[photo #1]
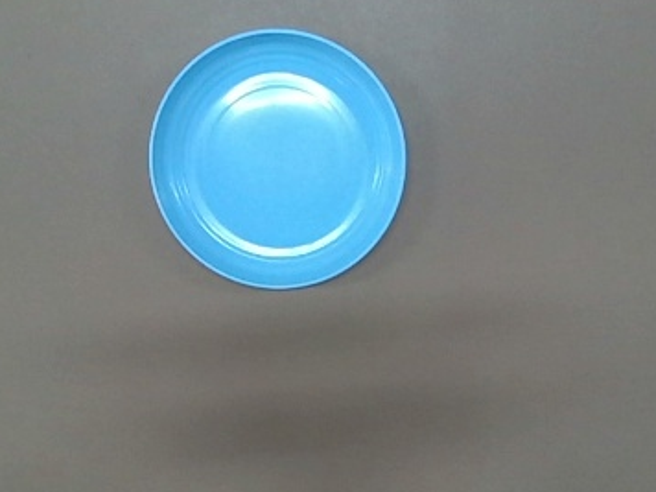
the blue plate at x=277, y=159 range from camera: 569 millimetres
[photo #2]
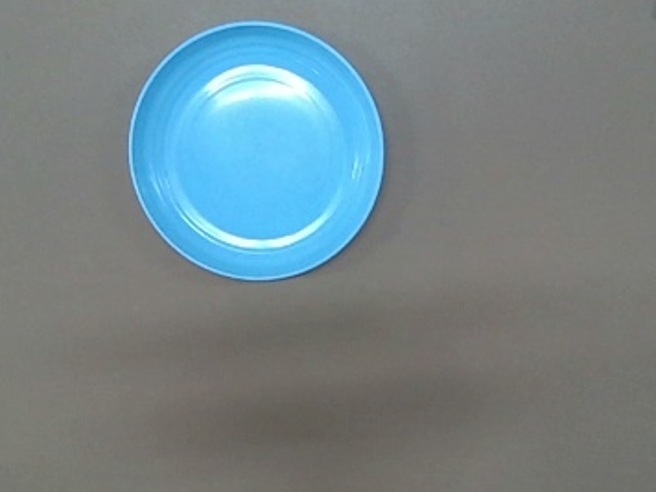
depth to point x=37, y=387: 608 millimetres
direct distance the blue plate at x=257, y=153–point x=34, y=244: 202 millimetres
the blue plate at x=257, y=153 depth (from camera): 571 millimetres
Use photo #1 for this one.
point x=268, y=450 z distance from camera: 610 millimetres
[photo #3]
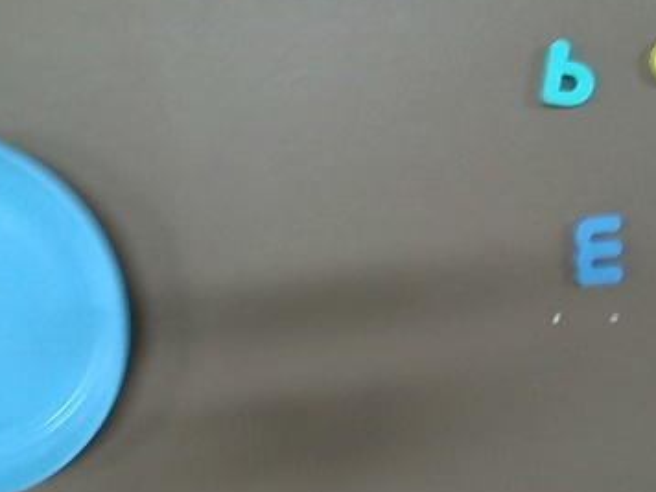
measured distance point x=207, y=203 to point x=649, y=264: 243 millimetres
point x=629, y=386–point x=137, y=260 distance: 282 millimetres
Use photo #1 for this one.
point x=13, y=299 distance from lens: 590 millimetres
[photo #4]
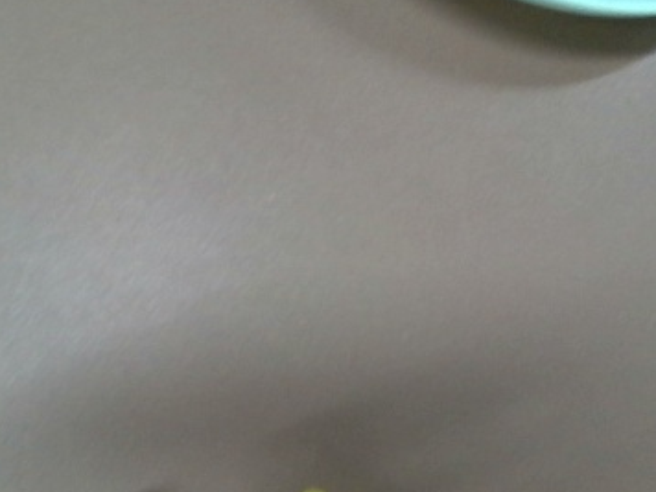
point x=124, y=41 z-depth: 201 millimetres
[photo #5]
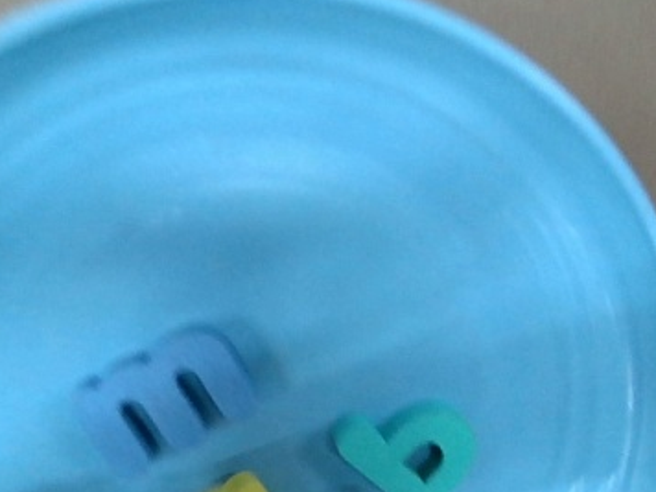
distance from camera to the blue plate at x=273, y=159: 155 millimetres
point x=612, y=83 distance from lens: 172 millimetres
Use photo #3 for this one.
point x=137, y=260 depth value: 381 millimetres
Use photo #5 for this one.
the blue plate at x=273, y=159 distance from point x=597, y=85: 80 millimetres
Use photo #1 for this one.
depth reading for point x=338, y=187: 572 millimetres
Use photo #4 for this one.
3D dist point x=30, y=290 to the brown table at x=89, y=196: 29 millimetres
